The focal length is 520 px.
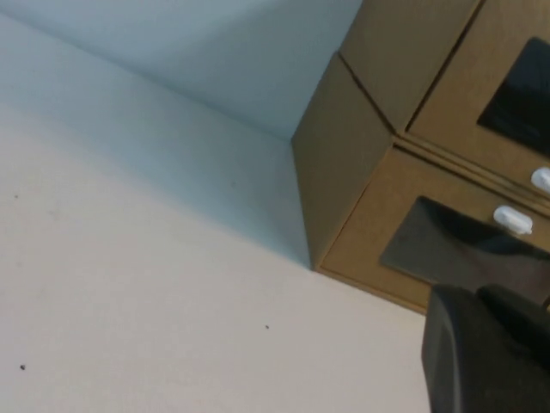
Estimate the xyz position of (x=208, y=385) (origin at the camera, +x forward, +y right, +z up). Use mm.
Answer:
(309, -36, -102)

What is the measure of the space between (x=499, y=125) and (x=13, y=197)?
0.382 m

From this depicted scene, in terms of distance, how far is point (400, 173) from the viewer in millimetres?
442

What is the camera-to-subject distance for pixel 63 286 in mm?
322

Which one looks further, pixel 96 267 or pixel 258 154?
pixel 258 154

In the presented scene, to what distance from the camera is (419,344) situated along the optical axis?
0.460m

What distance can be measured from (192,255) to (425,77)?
0.237 meters

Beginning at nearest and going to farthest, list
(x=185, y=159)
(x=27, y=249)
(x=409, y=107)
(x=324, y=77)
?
1. (x=27, y=249)
2. (x=409, y=107)
3. (x=185, y=159)
4. (x=324, y=77)

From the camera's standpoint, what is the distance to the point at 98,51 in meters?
0.680

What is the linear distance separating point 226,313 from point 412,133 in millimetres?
215

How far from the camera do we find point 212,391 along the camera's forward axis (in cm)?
30.8

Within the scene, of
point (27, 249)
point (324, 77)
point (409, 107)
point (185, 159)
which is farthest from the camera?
point (324, 77)

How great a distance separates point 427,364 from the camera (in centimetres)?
11.7

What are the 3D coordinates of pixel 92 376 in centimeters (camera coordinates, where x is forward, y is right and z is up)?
(27.7, -9.3, -8.6)

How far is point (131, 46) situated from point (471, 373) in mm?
675

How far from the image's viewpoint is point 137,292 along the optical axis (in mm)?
348

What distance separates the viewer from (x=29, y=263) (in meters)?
0.324

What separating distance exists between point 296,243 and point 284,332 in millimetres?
141

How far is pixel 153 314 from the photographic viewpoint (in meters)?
0.338

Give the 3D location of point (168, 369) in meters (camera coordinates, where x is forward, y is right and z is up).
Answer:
(0.306, -0.059, -0.091)

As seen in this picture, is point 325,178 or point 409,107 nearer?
point 409,107

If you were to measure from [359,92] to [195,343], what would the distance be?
340 millimetres
